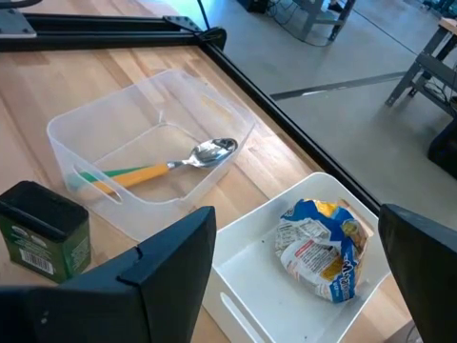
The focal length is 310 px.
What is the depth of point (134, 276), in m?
0.06
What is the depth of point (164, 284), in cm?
6.7
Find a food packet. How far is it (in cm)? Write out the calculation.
Pixel: (322, 236)
Opposite edges: (310, 290), (328, 203)
Size in the image = √((328 − 310)² + (290 − 203)²) = 89 px
Physical size ≈ 9.0 cm
Depth = focal length × physical size ÷ size in the image = 310 × 9.0 ÷ 89 = 31.3 cm
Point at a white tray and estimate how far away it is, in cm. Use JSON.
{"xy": [263, 309], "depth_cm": 32.1}
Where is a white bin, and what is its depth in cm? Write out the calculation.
Pixel: (140, 128)
Opposite edges: (69, 191), (252, 114)
Size in the image = √((252 − 69)² + (191 − 114)²) = 199 px
Physical size ≈ 27.8 cm
Depth = focal length × physical size ÷ size in the image = 310 × 27.8 ÷ 199 = 43.3 cm
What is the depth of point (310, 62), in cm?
299.7
